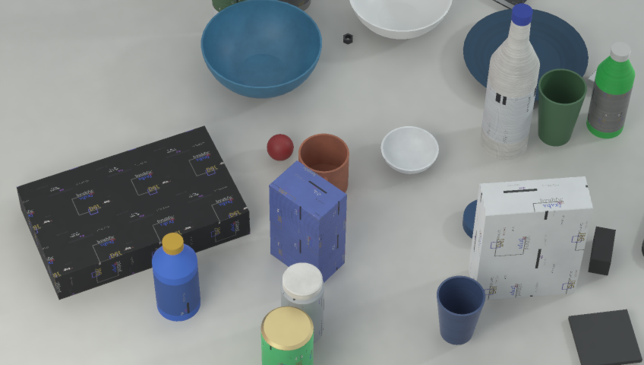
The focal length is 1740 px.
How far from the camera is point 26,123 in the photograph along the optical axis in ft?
9.193

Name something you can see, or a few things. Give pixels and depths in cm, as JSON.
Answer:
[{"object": "bowl", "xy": [261, 47], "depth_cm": 290.0}]

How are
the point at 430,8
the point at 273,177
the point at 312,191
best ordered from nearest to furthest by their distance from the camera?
the point at 312,191, the point at 273,177, the point at 430,8

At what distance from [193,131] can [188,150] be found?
0.039 meters

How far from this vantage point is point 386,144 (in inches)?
108.57

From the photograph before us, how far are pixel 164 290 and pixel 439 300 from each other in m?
0.397

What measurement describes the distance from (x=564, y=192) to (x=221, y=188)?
533 mm

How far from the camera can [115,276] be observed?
8.544 ft

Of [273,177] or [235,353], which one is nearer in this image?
[235,353]

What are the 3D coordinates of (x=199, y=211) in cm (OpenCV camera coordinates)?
(-18.5, 4.4, 262.1)

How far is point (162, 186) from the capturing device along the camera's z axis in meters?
2.650

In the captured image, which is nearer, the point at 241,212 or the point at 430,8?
the point at 241,212

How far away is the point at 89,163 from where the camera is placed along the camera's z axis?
2676 millimetres

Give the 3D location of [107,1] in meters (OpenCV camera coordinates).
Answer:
(-0.368, -0.310, 2.973)

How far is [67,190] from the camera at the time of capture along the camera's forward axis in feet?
8.674

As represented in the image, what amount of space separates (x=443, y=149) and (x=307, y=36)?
0.988 ft

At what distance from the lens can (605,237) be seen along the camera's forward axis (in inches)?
103.44

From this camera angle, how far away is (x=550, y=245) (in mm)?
2503
